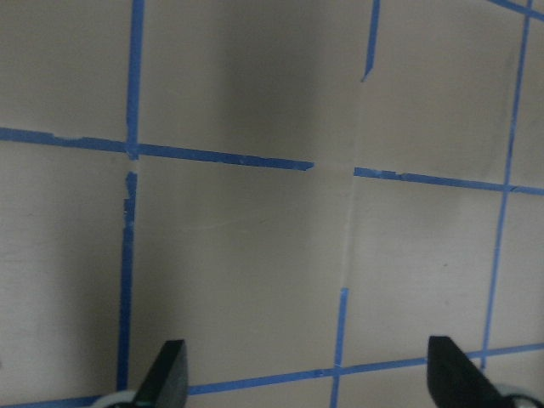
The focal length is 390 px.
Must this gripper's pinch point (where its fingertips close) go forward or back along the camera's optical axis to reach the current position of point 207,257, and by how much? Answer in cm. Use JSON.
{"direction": "forward", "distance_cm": 26.3}

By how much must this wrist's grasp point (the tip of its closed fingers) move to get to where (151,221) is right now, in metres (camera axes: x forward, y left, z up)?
(0.232, 0.134, 0.042)

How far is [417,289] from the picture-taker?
1.721ft

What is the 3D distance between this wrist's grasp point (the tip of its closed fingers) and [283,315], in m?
0.32

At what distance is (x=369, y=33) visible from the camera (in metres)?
0.47

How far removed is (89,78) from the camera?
14.12 inches

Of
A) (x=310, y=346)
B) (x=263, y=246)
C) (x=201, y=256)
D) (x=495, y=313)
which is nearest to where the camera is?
(x=201, y=256)

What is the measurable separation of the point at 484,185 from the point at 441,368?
442mm

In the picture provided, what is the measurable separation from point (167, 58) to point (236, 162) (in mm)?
123

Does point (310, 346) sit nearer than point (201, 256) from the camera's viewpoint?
No

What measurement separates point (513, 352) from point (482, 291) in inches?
4.00

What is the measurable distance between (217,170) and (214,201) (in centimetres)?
3.3

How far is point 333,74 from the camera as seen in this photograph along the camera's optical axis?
0.47 meters

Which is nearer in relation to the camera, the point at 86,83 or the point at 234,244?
the point at 86,83

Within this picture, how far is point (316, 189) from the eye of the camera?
18.60 inches

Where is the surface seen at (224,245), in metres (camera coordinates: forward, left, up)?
(0.430, 0.054, -0.043)

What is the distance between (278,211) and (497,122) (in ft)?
1.00

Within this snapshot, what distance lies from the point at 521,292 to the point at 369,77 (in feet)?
1.16

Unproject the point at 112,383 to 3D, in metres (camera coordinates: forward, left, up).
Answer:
(0.393, 0.162, -0.178)

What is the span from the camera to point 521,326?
53.7 centimetres

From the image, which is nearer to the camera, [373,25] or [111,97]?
[111,97]

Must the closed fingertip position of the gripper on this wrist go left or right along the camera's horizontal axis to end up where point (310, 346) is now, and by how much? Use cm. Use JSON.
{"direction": "right", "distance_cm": 3.3}

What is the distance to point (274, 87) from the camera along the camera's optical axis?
43.8cm

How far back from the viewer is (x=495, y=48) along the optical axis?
49.0 centimetres

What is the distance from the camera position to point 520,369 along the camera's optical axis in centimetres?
54.5

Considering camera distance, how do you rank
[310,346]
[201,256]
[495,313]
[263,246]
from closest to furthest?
[201,256] < [263,246] < [310,346] < [495,313]

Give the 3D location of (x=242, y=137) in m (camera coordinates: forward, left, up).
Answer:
(0.427, 0.034, 0.074)
